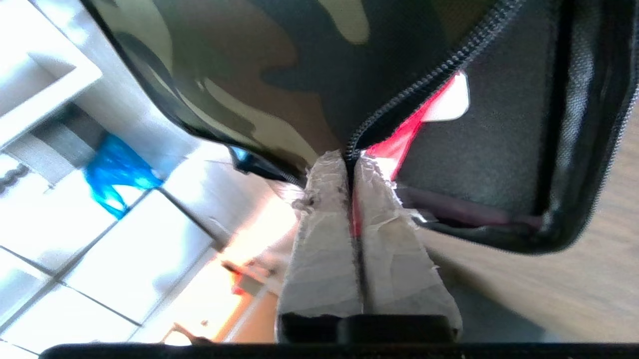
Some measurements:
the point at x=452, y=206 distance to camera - 202 mm
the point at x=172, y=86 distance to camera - 257 mm
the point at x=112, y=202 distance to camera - 1867 mm
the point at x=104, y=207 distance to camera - 1858 mm
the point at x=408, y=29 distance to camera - 111 mm
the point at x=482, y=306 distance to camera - 525 mm
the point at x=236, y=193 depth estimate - 1067 mm
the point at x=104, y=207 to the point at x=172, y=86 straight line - 1979 mm
